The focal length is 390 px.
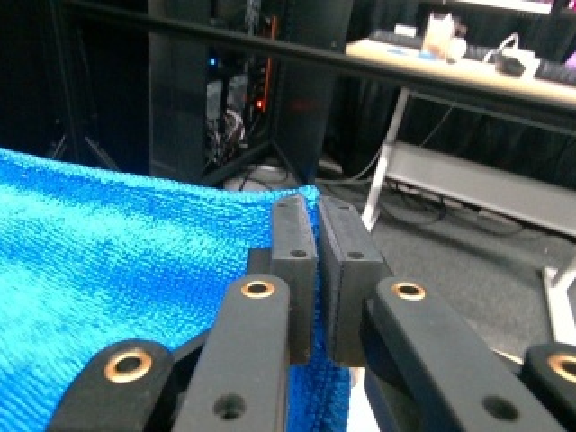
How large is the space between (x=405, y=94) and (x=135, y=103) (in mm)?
927

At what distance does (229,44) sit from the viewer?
3.189 ft

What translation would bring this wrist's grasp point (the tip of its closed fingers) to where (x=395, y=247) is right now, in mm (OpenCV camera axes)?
(429, 122, 1493)

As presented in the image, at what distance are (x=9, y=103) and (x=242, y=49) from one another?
2.725ft

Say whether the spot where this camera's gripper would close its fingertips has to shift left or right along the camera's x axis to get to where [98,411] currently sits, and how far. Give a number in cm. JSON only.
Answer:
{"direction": "left", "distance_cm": 3.1}

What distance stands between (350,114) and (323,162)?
30.0 cm

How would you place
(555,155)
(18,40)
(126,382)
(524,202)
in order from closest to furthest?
(126,382)
(18,40)
(524,202)
(555,155)

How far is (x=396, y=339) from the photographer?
63 mm

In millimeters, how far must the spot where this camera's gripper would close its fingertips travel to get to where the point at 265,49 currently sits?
919

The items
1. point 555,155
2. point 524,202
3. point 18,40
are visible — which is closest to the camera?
point 18,40

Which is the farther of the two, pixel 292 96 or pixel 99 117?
pixel 292 96

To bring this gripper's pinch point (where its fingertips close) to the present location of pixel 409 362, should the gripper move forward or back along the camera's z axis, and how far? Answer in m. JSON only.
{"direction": "back", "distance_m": 0.054}

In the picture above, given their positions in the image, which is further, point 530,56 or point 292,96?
point 292,96

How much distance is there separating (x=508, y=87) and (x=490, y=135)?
34.54 inches

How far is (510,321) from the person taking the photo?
133.1 centimetres

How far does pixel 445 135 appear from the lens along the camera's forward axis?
177.5 cm

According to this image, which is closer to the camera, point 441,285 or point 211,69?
point 441,285

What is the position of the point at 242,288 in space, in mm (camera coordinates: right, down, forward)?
(-8, 13, 68)

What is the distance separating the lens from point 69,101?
1.263 meters

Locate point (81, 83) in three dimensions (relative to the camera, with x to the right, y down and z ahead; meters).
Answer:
(-0.691, -0.443, 1.286)

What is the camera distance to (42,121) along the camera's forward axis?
4.393ft

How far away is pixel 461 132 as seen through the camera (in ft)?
5.711

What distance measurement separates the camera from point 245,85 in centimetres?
186.3

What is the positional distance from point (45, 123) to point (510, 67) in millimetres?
1462

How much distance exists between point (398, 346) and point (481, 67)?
3.761ft

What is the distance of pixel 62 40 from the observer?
118.0cm

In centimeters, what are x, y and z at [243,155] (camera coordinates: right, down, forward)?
(-21.1, -28.7, 186.2)
